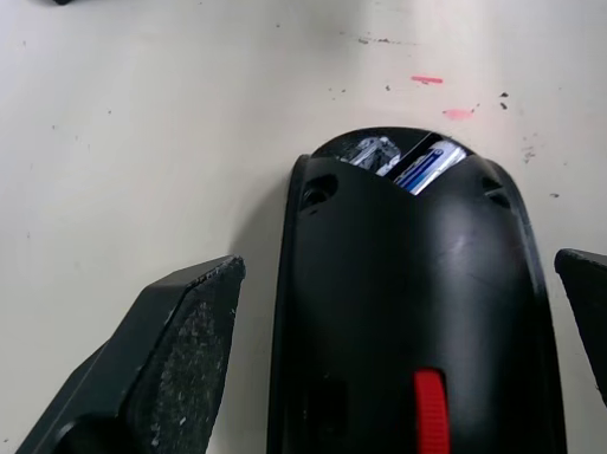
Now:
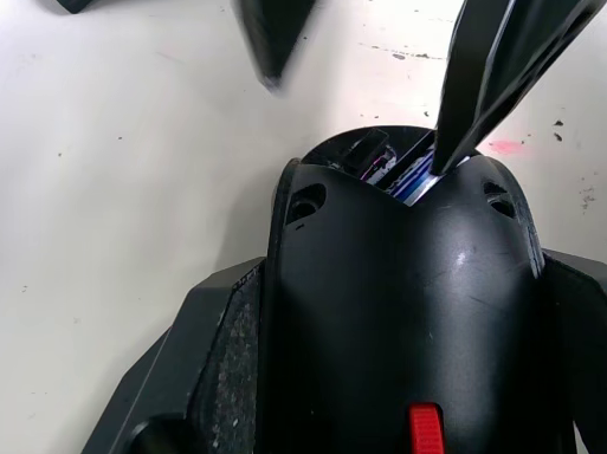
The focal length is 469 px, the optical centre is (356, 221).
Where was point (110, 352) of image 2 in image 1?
[114, 289]
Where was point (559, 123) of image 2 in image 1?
[504, 95]
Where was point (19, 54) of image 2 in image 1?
[11, 42]
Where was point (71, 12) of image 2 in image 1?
[59, 3]
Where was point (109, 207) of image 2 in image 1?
[106, 170]
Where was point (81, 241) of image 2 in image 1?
[81, 199]
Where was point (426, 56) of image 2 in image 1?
[387, 40]
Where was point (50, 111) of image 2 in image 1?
[45, 90]
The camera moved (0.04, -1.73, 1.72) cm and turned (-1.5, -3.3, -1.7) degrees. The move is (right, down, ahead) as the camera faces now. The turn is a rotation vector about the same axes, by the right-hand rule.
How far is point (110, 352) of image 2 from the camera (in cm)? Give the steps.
In image 1: (114, 289)
Lens distortion: small
Without the rotation = (114, 289) rotated by (1.5, 3.3, 1.7) degrees = (146, 268)
Shift in y = 268 - 352 = -84 px
Pixels from centre = 268 - 221 = 47 px
Depth = (focal length * move down - pixels from centre * move ahead) / shift = (469 * (-1.73) - 47 * 1.72) / (-84) = (-811.37 - 80.84) / (-84) = -892.21 / (-84) = 10.6 cm
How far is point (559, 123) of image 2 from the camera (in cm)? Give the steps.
In image 1: (504, 95)
Lens distortion: small
Without the rotation = (504, 95) rotated by (1.5, 3.3, 1.7) degrees = (540, 84)
Shift in y = 84 - 123 = -39 px
Pixels from centre = 84 - 221 = -137 px
Depth = (focal length * move down - pixels from centre * move ahead) / shift = (469 * (-1.73) - (-137) * 1.72) / (-39) = (-811.37 - (-235.64)) / (-39) = -575.73 / (-39) = 14.8 cm
